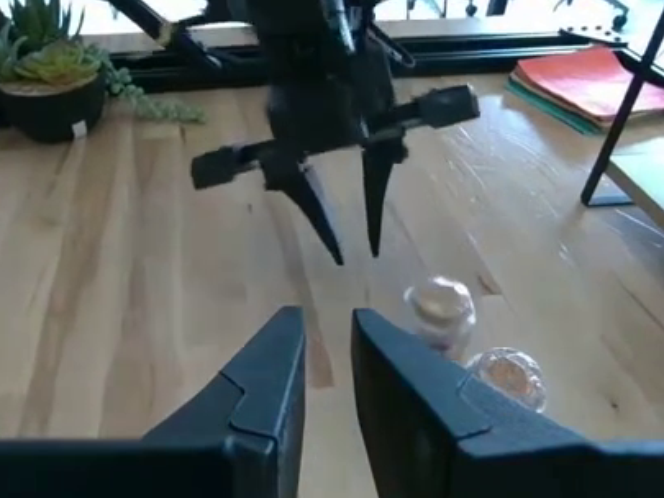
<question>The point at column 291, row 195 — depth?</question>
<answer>roughly 0.345 meters</answer>
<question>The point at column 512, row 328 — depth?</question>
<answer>roughly 0.357 meters</answer>
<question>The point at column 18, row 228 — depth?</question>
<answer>roughly 0.393 meters</answer>
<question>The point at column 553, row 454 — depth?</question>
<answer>roughly 0.042 meters</answer>
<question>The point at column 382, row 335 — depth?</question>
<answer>roughly 0.092 meters</answer>
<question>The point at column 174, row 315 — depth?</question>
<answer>roughly 0.343 meters</answer>
